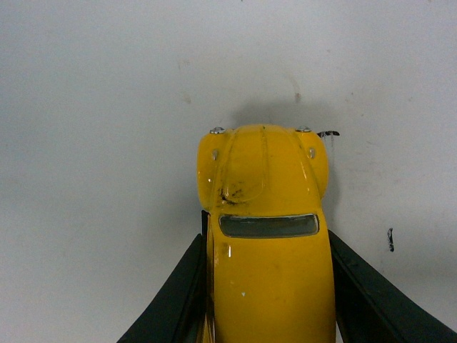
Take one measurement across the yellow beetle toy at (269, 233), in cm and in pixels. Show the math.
Physical size ≈ 3.5 cm
Opposite edges: (207, 236), (327, 232)
Apparent size = √((327 - 207)² + (236 - 232)²) = 120 px
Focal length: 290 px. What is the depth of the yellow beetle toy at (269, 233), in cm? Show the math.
Depth = focal length × physical size / apparent size = 290 × 3.5 / 120 = 8.5 cm
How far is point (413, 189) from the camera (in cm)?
12.0
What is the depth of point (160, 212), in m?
0.11
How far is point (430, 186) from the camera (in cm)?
12.0
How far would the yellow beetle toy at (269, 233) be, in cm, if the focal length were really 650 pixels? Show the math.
Depth = focal length × physical size / apparent size = 650 × 3.5 / 120 = 19.0 cm
